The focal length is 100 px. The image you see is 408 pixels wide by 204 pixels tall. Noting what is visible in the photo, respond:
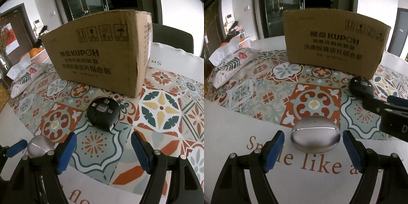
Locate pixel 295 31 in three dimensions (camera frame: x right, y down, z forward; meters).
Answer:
(-0.027, -0.159, 0.176)

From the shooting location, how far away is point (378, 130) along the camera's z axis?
125 mm

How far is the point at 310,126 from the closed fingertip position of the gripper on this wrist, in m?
0.02

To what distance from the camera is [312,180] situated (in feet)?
0.30

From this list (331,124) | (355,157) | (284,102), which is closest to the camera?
(355,157)

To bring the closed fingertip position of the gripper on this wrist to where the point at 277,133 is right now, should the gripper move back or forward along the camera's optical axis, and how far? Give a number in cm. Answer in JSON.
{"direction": "back", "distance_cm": 2.7}

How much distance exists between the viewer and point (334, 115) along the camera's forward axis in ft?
0.49

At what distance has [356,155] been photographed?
0.214ft

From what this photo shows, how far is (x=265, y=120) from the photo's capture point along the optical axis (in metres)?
0.15

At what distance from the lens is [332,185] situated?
8.6cm

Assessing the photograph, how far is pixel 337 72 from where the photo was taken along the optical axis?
0.22 metres

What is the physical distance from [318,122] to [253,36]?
1.98 meters

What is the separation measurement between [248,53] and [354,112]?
0.38m

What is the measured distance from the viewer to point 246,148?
12.1cm

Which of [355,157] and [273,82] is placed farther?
[273,82]

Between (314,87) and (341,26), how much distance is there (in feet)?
0.46

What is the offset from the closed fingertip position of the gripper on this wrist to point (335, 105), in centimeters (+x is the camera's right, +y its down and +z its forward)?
(4.2, -3.5, 3.4)

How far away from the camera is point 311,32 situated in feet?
0.55

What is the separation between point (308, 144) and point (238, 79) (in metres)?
0.29

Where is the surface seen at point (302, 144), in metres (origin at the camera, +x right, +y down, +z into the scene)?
(-0.004, 0.048, 0.103)

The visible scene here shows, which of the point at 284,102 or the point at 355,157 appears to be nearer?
the point at 355,157

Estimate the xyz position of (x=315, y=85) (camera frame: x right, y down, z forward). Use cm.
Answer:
(2.0, -3.5, 19.6)

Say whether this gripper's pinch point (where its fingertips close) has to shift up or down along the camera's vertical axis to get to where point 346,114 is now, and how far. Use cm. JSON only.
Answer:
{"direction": "up", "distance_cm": 2.0}

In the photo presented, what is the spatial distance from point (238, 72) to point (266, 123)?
9.98 inches

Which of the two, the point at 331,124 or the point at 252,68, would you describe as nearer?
the point at 331,124

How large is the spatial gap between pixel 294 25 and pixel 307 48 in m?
0.07

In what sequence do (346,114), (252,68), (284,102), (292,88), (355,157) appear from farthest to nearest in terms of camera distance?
(252,68) > (292,88) > (284,102) > (346,114) > (355,157)
